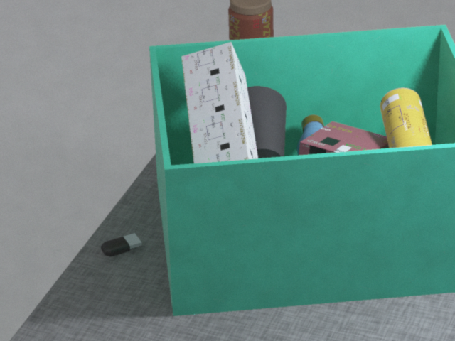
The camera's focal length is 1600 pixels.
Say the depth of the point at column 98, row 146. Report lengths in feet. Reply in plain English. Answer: It's 12.4 feet away.
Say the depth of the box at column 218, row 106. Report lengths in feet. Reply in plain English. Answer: It's 6.5 feet away.
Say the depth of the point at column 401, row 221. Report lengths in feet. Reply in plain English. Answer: It's 6.4 feet away.
